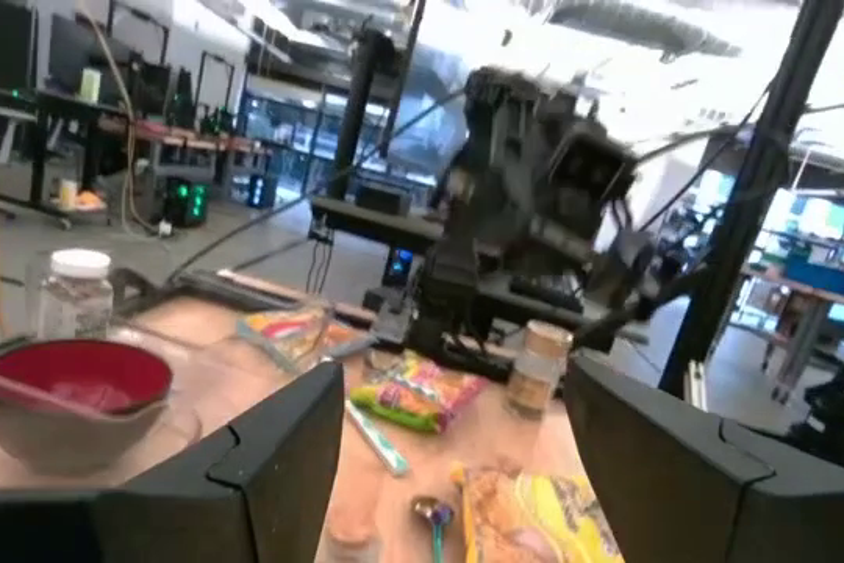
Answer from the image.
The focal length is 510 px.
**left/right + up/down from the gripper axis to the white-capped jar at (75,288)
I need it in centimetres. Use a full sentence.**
Aligning the claw with the white-capped jar at (75,288) in the gripper's frame takes 29.2 cm to the left and 9.3 cm down.

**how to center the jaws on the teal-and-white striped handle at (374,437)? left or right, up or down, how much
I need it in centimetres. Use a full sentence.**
The alignment correction needed for the teal-and-white striped handle at (374,437) in the gripper's own frame is 4.0 cm to the left and 24.2 cm down.

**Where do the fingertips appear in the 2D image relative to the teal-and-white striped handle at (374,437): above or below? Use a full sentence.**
The fingertips appear above the teal-and-white striped handle at (374,437) in the 2D image.

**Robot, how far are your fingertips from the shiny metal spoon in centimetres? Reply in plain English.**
Straight-line range from the fingertips to the shiny metal spoon: 32.7 cm.

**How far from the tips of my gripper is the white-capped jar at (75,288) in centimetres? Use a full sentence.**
The gap from the gripper tips to the white-capped jar at (75,288) is around 43.3 cm.

